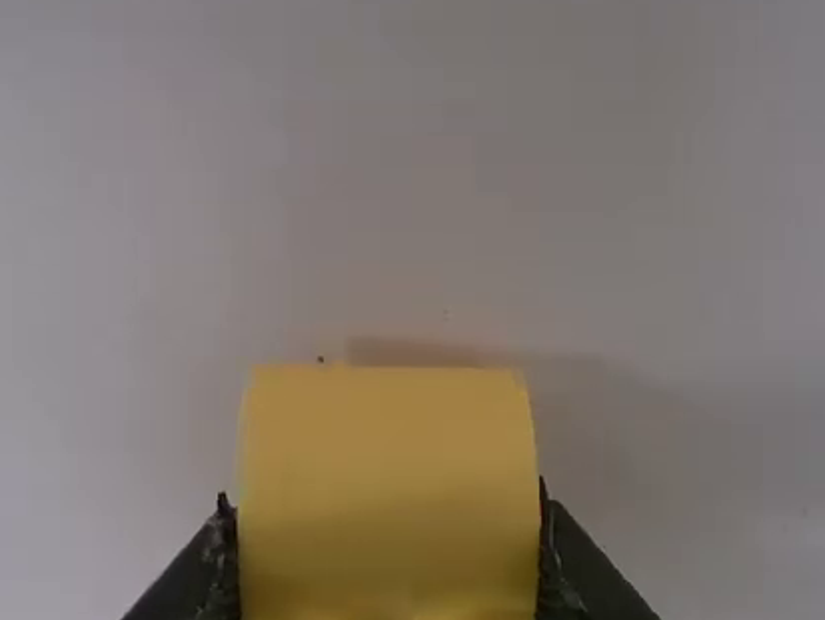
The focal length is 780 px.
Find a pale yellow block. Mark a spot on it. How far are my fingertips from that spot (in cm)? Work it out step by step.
Where the fingertips would meet: pixel (368, 551), depth ≈ 9.5 cm
Pale yellow block: pixel (390, 481), depth ≈ 8.1 cm
Forward = object depth − fingertip depth = 8.1 − 9.5 = -1.4 cm
Right of the fingertips ≈ 0.2 cm
Down from the fingertips ≈ -1.2 cm
Total distance = √(forward² + right² + down²) = √((-1.4)² + 0.2² + (-1.2)²) = 1.9 cm
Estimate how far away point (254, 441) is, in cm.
8.3
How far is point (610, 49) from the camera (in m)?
0.08
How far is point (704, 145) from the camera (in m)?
0.09
